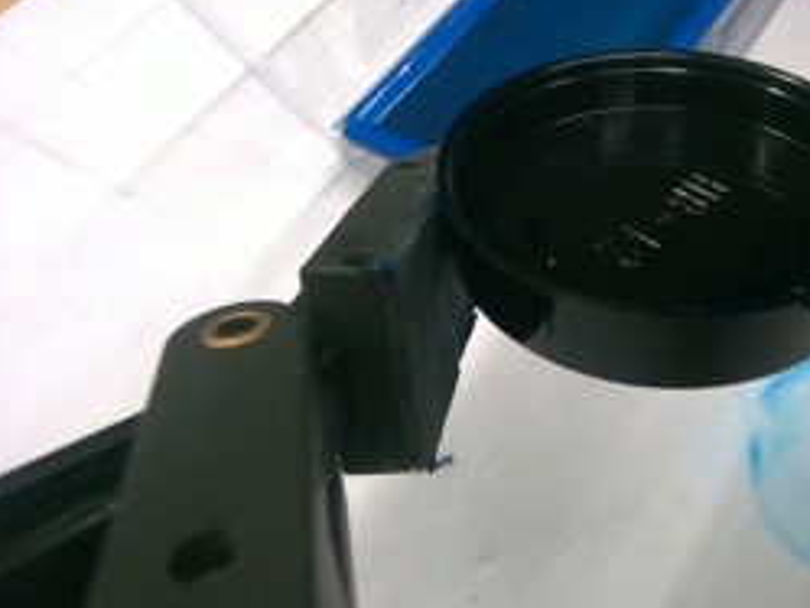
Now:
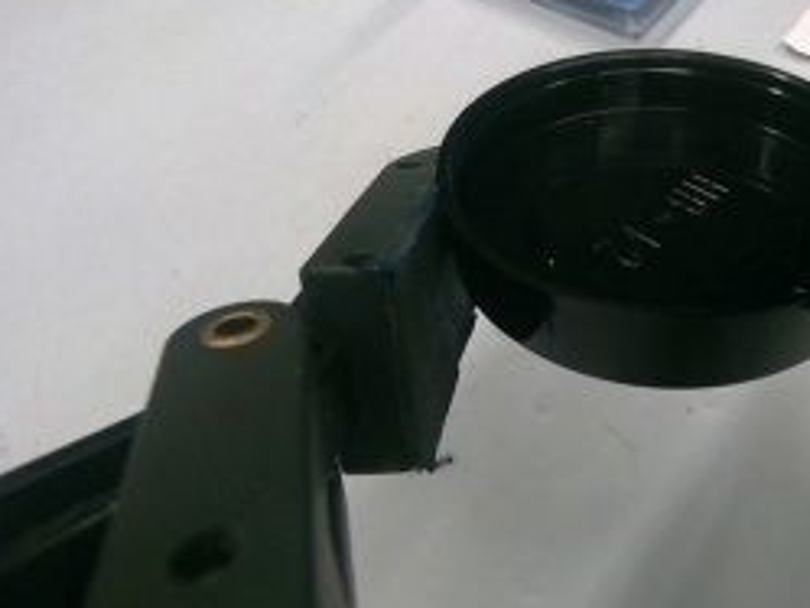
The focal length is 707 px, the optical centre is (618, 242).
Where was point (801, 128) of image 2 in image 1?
on the gripper
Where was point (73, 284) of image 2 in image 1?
out of view
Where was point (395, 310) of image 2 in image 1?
on the gripper
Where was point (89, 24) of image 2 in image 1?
out of view
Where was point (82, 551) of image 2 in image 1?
on the gripper
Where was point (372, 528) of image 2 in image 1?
out of view
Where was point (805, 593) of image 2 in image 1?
out of view
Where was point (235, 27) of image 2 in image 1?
[131, 257]
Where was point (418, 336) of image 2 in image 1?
on the gripper
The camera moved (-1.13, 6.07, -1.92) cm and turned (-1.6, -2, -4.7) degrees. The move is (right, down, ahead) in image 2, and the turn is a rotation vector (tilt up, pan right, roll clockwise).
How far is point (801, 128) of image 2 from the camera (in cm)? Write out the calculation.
Match in image 1: it moves with the camera, so can't triangulate
Depth by eye ≈ 9.2 cm
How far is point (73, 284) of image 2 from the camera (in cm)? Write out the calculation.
Match in image 1: out of view, so can't triangulate
Depth by eye ≈ 18.9 cm
